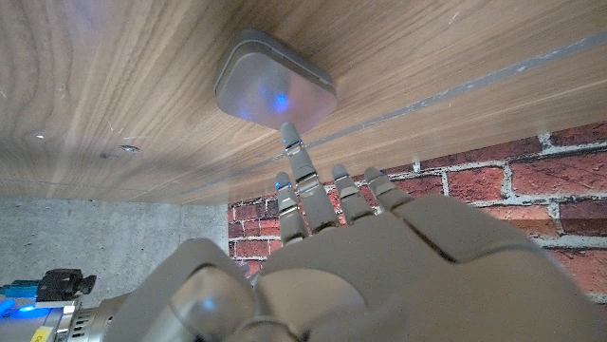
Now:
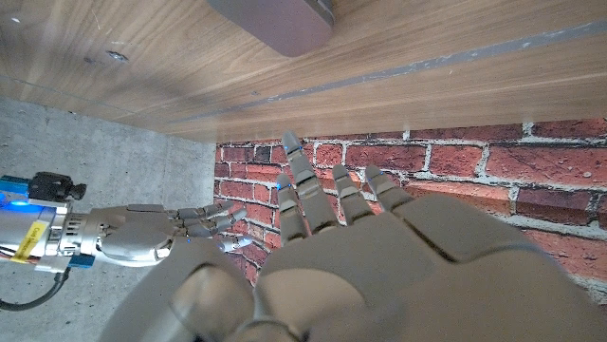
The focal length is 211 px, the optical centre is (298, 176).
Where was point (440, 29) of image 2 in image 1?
[431, 72]
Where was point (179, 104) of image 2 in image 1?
[189, 177]
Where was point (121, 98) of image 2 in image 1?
[136, 181]
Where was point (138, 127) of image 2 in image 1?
[153, 202]
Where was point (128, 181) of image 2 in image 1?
[144, 259]
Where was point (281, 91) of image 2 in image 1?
[284, 150]
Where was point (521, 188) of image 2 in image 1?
[560, 203]
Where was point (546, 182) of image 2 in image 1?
[588, 193]
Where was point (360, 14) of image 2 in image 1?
[350, 75]
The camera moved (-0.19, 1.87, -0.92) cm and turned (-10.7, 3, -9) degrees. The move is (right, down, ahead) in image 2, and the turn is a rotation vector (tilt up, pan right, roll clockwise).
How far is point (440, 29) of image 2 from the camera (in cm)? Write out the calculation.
In image 1: (431, 72)
Lens distortion: small, but non-square pixels can throw off triangulation
Depth ≈ 19.2 cm
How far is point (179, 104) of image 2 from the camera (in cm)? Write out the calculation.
In image 1: (189, 177)
Lens distortion: small, but non-square pixels can throw off triangulation
Depth ≈ 46.8 cm
